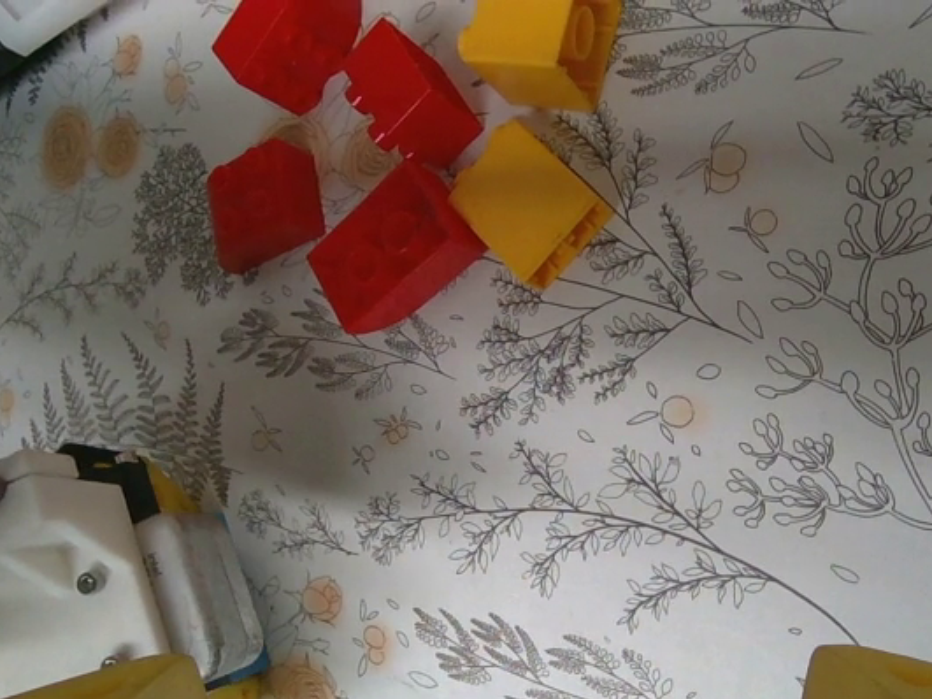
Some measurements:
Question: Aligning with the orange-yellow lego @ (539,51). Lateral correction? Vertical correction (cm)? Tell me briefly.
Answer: I'd say 1.1 cm right and 8.4 cm up.

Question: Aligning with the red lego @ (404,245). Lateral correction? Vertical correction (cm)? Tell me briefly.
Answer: I'd say 2.8 cm left and 3.2 cm up.

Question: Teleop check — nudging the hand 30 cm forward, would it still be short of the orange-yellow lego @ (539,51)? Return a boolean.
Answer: false

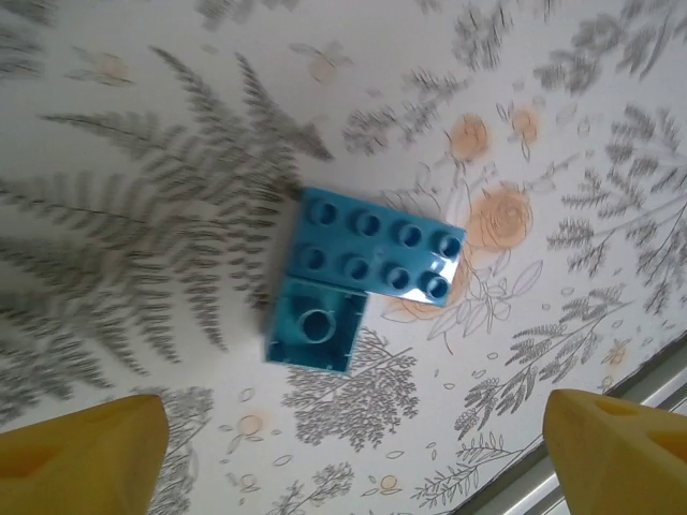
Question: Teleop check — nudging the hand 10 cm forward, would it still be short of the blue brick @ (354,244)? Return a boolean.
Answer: false

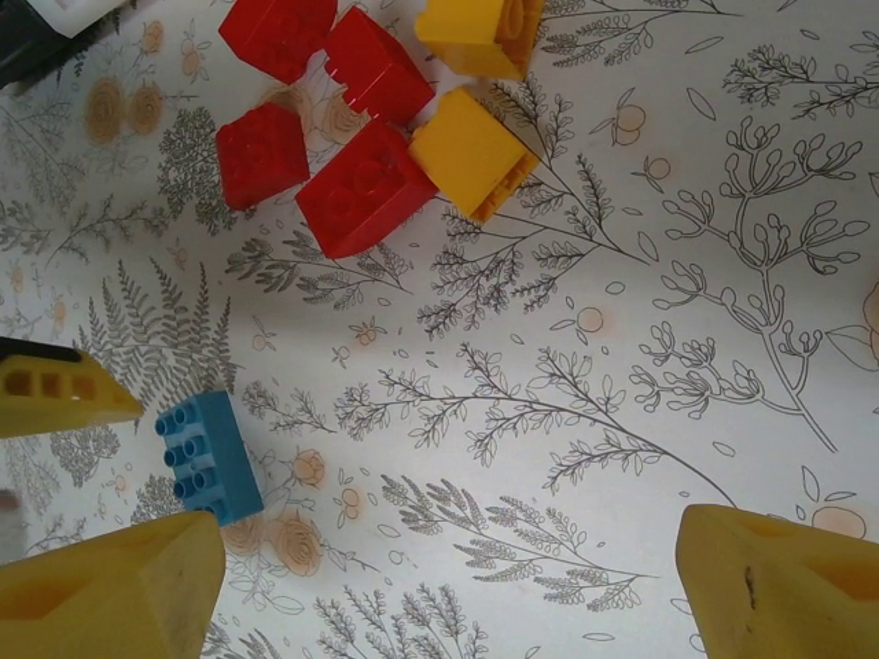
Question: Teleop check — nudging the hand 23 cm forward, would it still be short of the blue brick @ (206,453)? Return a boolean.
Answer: false

